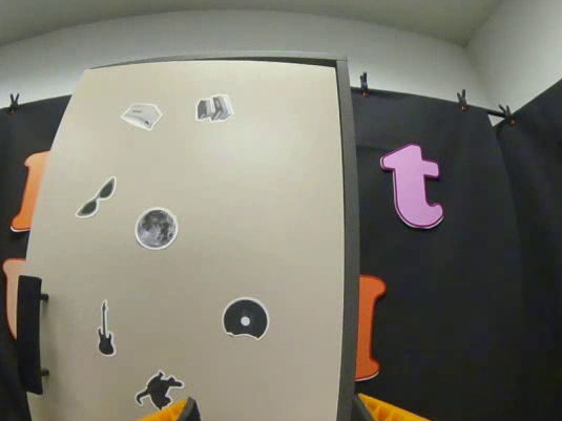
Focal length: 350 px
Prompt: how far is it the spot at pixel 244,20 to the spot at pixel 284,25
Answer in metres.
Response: 0.218 metres

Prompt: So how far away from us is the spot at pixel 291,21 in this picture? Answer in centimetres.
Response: 160.6 centimetres

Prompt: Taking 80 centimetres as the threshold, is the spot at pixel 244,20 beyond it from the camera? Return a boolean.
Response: True

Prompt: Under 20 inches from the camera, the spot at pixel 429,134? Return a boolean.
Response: False

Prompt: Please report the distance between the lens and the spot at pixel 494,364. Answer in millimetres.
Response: 681 millimetres

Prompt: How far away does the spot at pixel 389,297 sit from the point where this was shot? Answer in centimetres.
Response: 72.4 centimetres

